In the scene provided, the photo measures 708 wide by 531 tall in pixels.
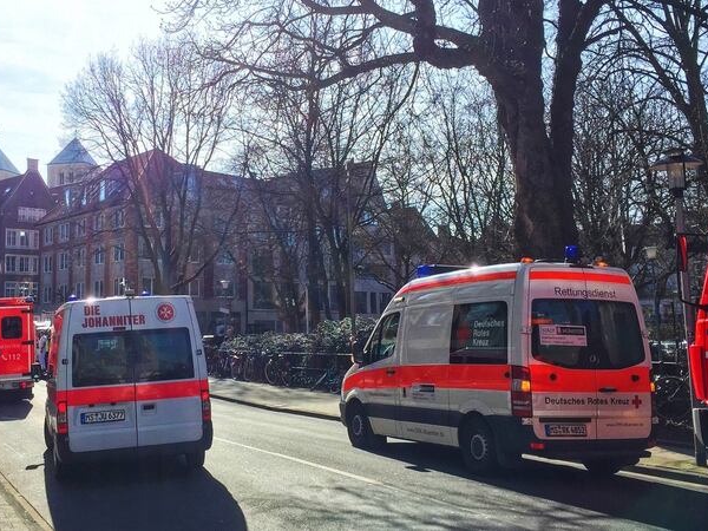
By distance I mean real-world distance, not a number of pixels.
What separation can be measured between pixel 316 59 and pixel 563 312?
7308mm

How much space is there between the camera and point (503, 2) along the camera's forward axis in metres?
13.9

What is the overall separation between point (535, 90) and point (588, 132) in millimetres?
10079

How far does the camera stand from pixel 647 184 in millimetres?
20845

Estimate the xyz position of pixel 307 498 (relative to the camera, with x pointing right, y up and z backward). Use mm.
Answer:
(-484, -2412, -8220)

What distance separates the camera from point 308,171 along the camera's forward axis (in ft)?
108

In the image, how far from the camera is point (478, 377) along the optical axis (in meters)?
9.90

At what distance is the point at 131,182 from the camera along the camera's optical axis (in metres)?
40.1

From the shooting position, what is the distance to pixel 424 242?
3382 cm

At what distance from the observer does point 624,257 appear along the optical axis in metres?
25.6

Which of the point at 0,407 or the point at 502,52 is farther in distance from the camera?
the point at 0,407

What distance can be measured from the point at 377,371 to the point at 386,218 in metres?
23.1

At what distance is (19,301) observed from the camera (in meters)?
21.1

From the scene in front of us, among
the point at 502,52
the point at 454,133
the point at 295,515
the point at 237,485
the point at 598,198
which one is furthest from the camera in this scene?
the point at 454,133

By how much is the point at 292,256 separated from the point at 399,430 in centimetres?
2969

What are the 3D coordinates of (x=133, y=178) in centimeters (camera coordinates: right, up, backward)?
(-1082, 427, -3859)

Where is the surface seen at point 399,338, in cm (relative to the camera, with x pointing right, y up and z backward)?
(66, -107, -1175)

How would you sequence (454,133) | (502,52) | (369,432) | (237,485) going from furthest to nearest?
(454,133) → (502,52) → (369,432) → (237,485)

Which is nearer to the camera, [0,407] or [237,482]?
[237,482]

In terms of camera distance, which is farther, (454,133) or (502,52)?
(454,133)

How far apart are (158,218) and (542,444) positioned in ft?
135

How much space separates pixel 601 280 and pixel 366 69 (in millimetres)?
6982

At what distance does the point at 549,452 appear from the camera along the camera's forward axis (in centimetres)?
923
